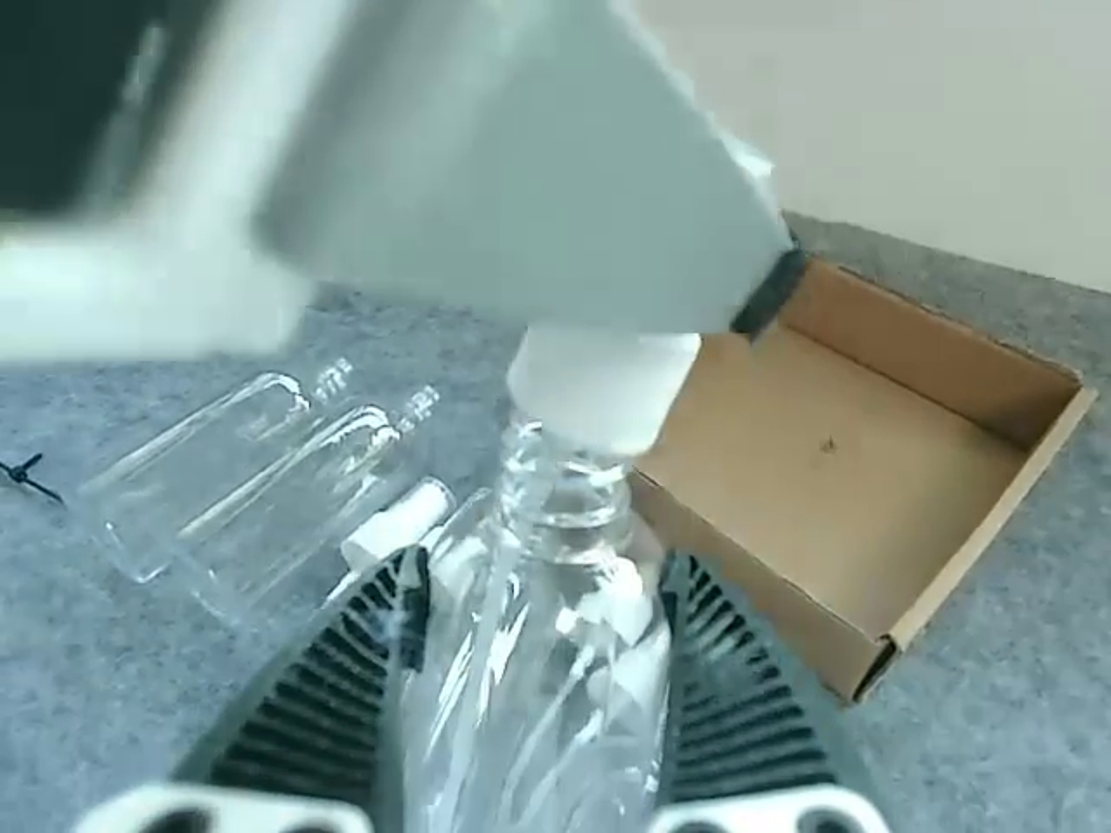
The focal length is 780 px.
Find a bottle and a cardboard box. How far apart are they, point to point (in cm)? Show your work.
Bottle: at (533, 703), depth ≈ 11.7 cm
Cardboard box: at (846, 459), depth ≈ 32.4 cm
Gap across the image ≈ 12.1 cm
Depth gap = 32.4 - 11.7 = 20.7 cm
Distance = sqrt(gap across the image^2 + depth gap^2) = sqrt(12.1^2 + 20.7^2) = 24.0 cm
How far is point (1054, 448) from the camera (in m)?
0.273
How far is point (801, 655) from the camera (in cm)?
25.7
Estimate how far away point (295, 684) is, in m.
0.089
